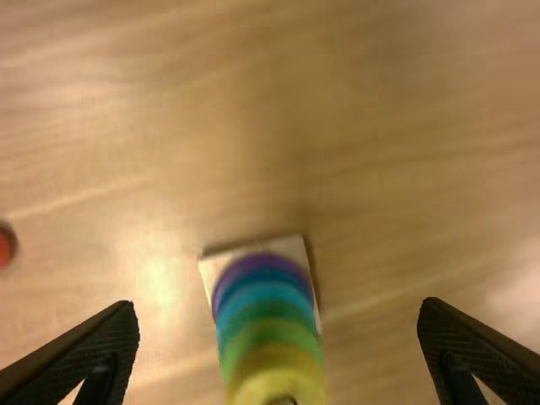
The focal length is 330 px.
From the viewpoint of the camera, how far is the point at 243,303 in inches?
7.66

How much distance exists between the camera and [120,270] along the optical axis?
0.267 metres

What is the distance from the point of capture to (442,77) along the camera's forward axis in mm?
274

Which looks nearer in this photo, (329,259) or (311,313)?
(311,313)

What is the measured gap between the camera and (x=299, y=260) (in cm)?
26.0

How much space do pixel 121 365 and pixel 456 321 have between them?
0.241 ft

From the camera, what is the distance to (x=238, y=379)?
14.7 cm

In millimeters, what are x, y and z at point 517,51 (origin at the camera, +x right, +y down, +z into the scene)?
(208, -128, 278)

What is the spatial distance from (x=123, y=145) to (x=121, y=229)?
67 millimetres

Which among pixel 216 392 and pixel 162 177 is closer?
pixel 162 177

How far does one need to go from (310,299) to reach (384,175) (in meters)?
0.124

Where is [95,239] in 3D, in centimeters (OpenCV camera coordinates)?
(-14.2, 3.1, 26.2)

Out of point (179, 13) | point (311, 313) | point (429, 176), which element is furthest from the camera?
point (429, 176)

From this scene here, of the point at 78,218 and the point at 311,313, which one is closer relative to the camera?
the point at 311,313

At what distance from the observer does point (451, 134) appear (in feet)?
0.923

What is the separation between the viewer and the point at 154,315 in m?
0.275

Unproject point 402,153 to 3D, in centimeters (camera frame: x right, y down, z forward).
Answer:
(11.0, -4.1, 27.9)

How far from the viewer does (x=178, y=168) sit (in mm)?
262

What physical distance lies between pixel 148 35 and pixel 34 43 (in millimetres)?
82

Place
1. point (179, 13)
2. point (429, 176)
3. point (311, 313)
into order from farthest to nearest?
point (429, 176) → point (179, 13) → point (311, 313)

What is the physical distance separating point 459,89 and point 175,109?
23.6 centimetres

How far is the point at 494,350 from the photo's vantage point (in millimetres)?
60

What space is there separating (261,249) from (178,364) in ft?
0.424
